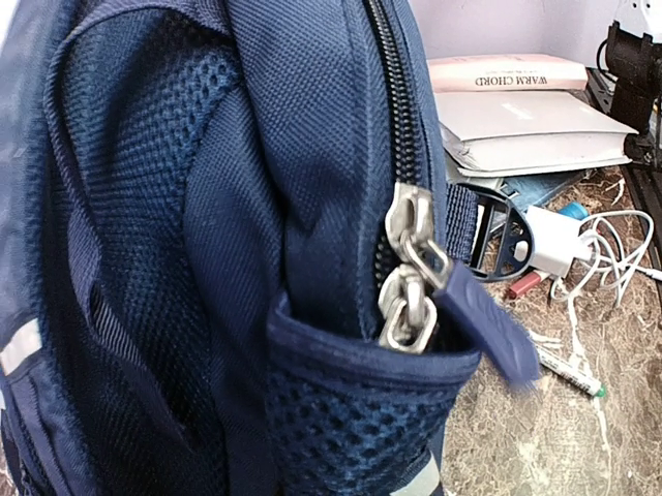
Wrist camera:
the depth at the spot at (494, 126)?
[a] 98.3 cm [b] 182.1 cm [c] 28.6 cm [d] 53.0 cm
[c] 28.6 cm
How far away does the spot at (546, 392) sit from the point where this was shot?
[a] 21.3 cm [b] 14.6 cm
[a] 21.3 cm
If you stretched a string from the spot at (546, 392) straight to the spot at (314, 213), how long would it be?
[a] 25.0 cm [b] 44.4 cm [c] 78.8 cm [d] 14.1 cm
[a] 25.0 cm
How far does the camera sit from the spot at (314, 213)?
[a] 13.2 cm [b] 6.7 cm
[b] 6.7 cm
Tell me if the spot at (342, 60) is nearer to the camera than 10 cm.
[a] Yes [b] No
[a] Yes
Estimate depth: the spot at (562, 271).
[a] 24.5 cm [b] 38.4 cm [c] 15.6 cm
[a] 24.5 cm
